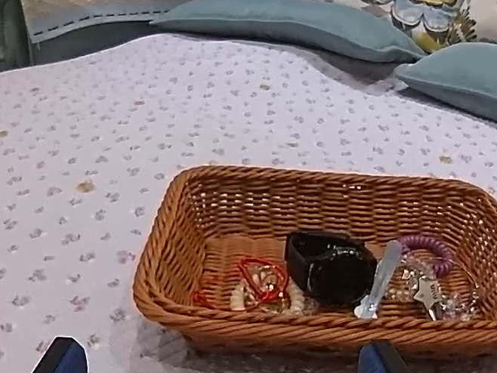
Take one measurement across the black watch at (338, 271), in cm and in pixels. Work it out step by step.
True size ≈ 6.4 cm
Opposite edges: (286, 264), (374, 276)
Apparent size = sqrt((374 - 286)^2 + (276 - 264)^2) = 89 px
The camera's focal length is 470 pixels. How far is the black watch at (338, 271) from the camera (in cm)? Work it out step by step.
Depth = focal length * true size / apparent size = 470 * 6.4 / 89 = 33.8 cm
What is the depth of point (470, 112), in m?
0.725
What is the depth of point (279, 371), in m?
0.299
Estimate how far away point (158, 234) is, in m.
0.328
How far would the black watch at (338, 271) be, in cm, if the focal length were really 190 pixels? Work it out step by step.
Depth = focal length * true size / apparent size = 190 * 6.4 / 89 = 13.7 cm
